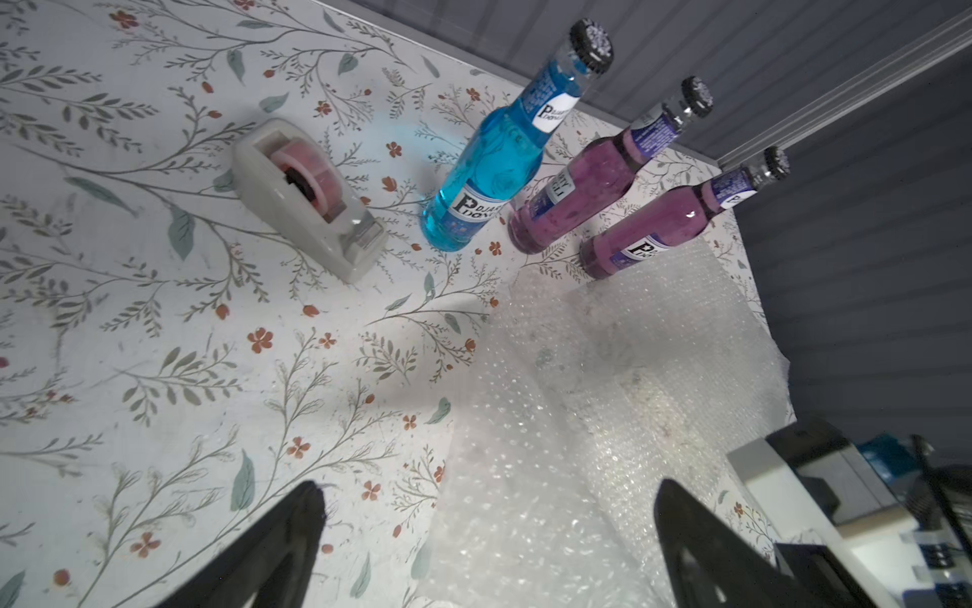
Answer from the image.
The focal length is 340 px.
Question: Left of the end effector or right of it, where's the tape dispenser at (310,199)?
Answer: left

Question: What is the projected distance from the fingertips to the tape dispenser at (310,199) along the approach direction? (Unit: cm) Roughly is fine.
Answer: 20

